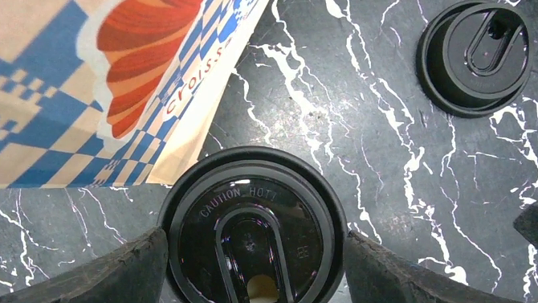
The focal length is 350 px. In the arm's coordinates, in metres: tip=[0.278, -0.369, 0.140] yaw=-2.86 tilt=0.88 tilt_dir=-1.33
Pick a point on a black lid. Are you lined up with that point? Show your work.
Black lid: pixel (474, 42)
Where the gripper would land if it went straight down: (253, 237)
Gap right in the picture ≈ 0.167 m
Gap up in the picture ≈ 0.132 m
Picture right, in the arm's axes = (cos(yaw), sin(yaw)) = (cos(-2.86), sin(-2.86)) = (-0.961, -0.278)
Picture up, in the arm's axes = (-sin(yaw), cos(yaw)) = (0.278, -0.961)
Move = gap right · picture right + gap up · picture up = 0.167 · (-0.961, -0.278) + 0.132 · (0.278, -0.961) = (-0.124, -0.173) m
New position = tip + move = (0.278, -0.369) + (-0.124, -0.173) = (0.154, -0.542) m
Distance to move = √((-0.124)² + (-0.173)²) = 0.213 m
Lined up (within 0.02 m)? 0.213 ≥ 0.02, so no
